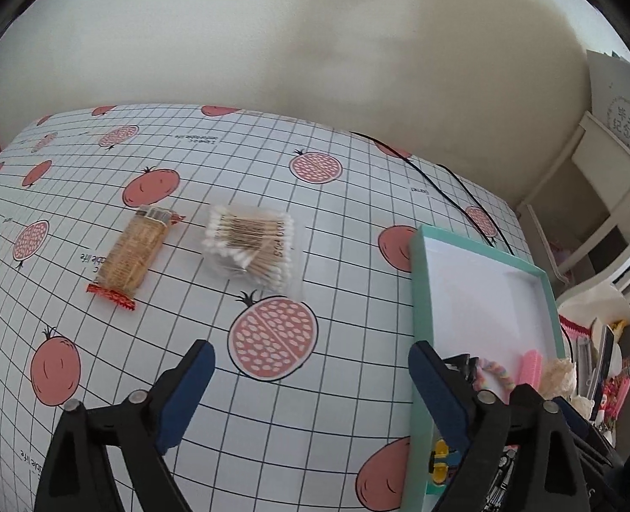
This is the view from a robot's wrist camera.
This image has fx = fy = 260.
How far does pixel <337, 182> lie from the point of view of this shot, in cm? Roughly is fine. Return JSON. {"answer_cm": 30}
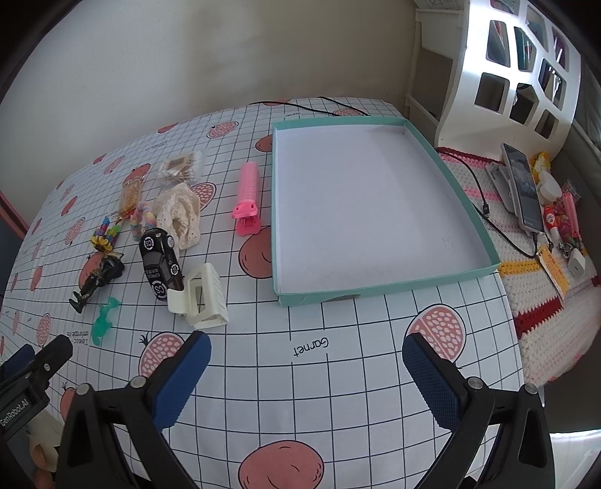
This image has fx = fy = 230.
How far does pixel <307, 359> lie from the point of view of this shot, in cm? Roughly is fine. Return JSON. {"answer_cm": 18}
